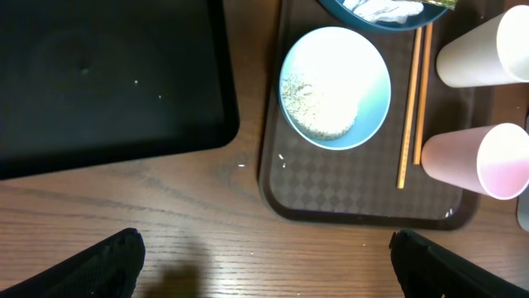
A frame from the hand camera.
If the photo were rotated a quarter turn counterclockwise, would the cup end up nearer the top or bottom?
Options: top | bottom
top
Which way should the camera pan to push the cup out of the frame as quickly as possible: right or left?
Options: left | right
left
